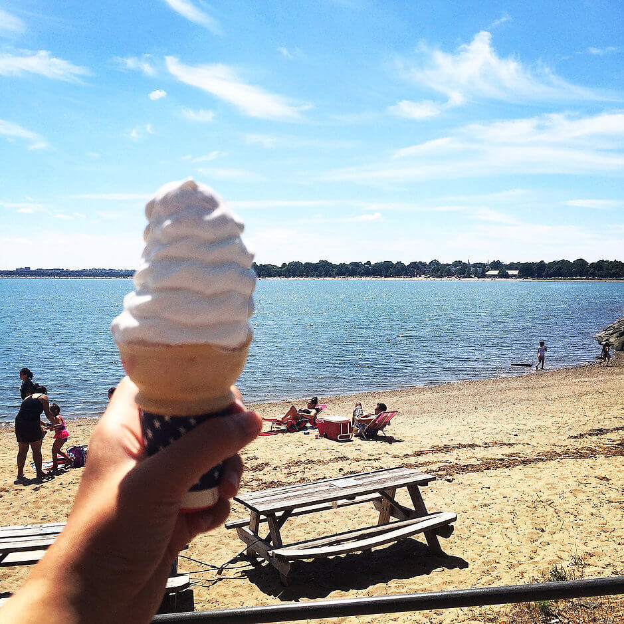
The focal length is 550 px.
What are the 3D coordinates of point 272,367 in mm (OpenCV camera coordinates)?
(-2814, 3939, 39000)

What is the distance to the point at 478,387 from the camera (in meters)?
28.4

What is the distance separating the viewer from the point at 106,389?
1175 inches

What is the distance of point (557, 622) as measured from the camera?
216 inches

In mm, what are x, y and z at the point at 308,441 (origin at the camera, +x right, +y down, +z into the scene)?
(-93, 3613, 15406)

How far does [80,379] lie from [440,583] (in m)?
31.4

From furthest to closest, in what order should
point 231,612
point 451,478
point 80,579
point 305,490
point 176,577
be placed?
point 451,478
point 305,490
point 176,577
point 231,612
point 80,579

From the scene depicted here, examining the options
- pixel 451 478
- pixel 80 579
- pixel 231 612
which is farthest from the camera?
pixel 451 478

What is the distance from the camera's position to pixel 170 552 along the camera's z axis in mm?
1227

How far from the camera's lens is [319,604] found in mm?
2033

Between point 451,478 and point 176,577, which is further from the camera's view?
point 451,478

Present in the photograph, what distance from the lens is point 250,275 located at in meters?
1.38

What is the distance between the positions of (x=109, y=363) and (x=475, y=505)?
3622 centimetres

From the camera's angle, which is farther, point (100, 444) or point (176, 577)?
point (176, 577)

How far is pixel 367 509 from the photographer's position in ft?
33.0

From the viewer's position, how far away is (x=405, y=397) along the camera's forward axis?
26391 mm

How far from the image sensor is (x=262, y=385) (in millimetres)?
31797

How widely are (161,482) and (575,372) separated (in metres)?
35.7

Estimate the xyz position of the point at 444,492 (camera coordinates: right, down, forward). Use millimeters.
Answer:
(2507, 3427, 10477)

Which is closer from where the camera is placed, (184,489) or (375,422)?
(184,489)

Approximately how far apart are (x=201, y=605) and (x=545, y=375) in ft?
95.2

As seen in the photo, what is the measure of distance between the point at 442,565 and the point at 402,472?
1.58 meters

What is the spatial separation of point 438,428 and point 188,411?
16.7 metres
